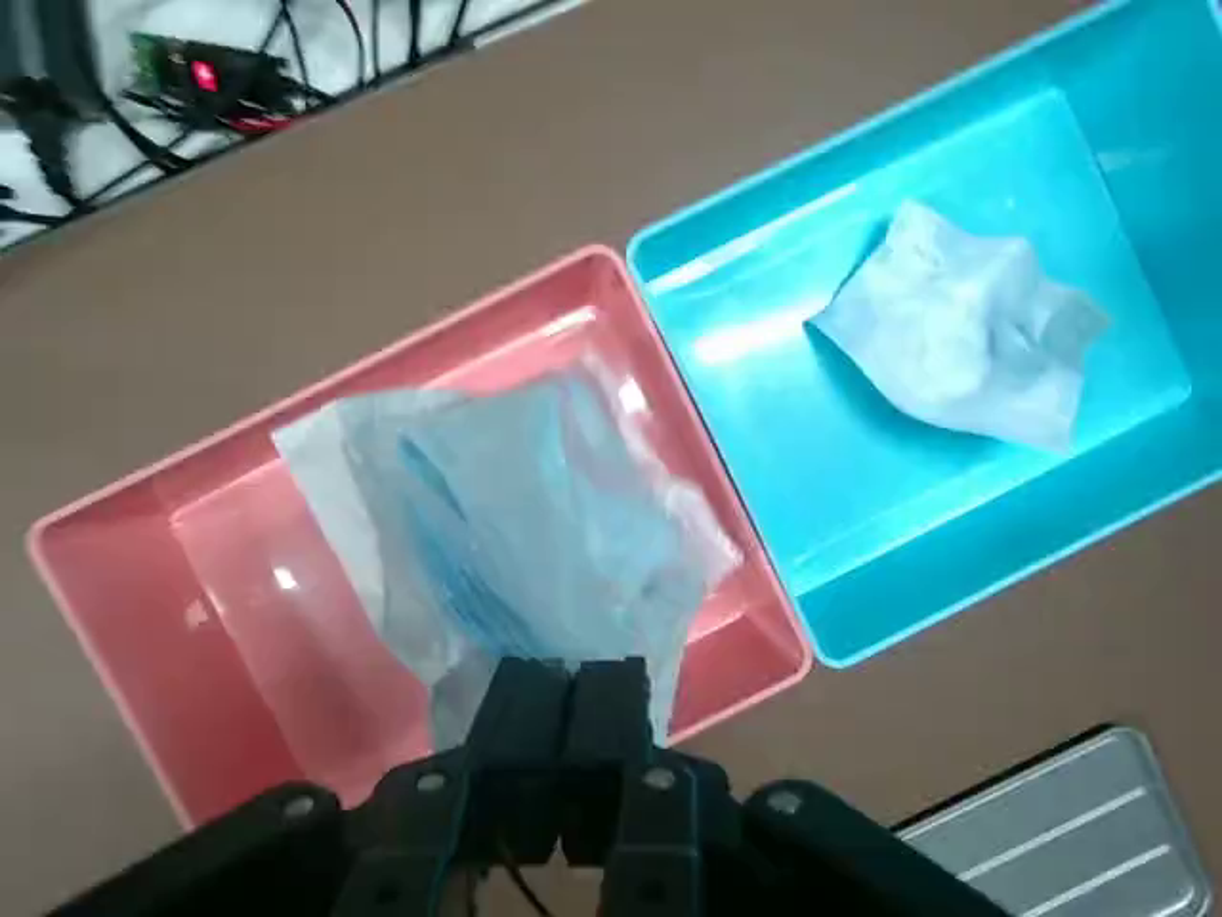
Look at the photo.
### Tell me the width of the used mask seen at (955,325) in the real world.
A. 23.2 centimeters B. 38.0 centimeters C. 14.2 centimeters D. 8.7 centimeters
C. 14.2 centimeters

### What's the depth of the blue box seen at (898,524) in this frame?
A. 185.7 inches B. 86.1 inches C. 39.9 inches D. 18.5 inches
D. 18.5 inches

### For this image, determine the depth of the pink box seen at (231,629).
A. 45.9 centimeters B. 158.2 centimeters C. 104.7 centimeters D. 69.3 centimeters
A. 45.9 centimeters

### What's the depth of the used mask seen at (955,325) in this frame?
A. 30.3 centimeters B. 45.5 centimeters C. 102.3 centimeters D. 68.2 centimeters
B. 45.5 centimeters

